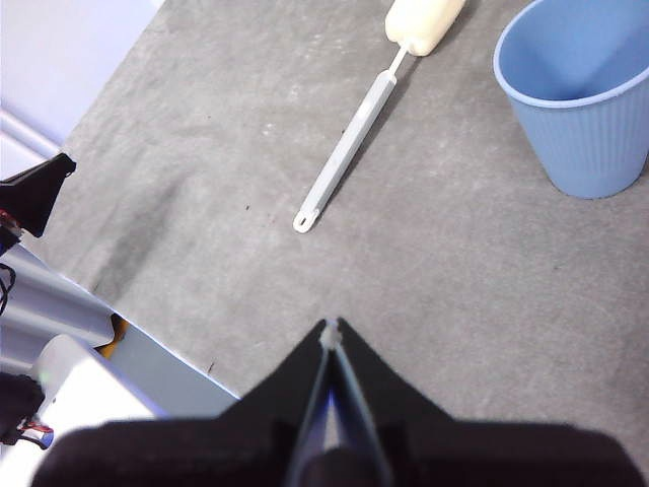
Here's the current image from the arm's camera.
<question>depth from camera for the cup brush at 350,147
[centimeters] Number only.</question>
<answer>39.7</answer>
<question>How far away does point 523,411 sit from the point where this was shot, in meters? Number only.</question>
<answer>0.261</answer>
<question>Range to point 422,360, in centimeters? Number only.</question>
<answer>30.1</answer>
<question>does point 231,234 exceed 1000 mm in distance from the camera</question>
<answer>no</answer>
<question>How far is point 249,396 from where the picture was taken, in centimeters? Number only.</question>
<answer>8.7</answer>
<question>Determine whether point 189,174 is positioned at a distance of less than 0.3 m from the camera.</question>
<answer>no</answer>
